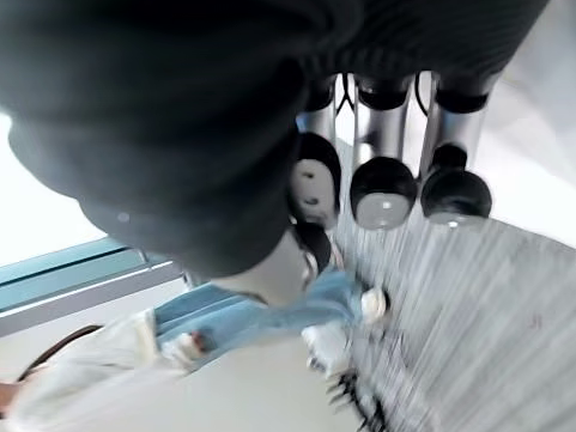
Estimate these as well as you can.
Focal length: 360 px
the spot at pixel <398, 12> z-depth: 7.3 centimetres.
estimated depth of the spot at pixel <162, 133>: 6.3 centimetres.
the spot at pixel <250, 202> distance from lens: 7.8 centimetres.
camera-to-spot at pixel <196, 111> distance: 6.3 centimetres.
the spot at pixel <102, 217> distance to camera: 7.7 centimetres.
